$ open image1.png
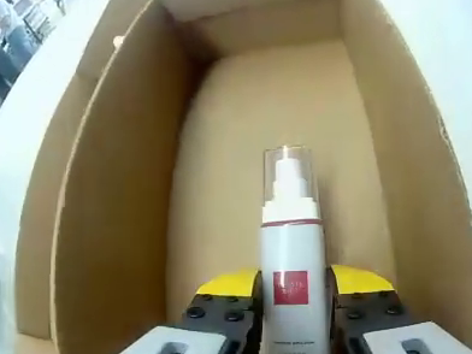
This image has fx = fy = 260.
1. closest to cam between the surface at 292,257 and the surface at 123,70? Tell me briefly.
I'd say the surface at 292,257.
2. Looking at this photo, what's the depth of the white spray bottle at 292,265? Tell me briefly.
Depth: 4.1 inches.
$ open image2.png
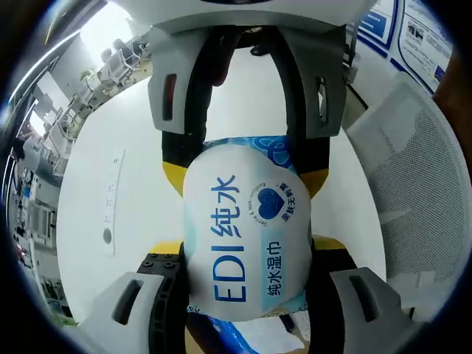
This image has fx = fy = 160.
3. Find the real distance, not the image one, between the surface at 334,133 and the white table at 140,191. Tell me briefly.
I'd say 13.9 inches.
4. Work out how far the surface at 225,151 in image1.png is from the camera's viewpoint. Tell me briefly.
That's 7.3 inches.
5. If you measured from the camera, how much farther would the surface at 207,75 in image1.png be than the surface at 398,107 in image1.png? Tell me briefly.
I'd say 5.0 inches.
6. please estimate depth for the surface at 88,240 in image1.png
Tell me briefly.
About 4.5 inches from the camera.
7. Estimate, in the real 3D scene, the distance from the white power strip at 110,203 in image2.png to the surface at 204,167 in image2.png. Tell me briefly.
Looks like 14.8 inches.
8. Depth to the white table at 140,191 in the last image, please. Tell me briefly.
11.3 inches.
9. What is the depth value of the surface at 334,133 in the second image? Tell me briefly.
The surface at 334,133 in the second image sits about 2.9 inches away.
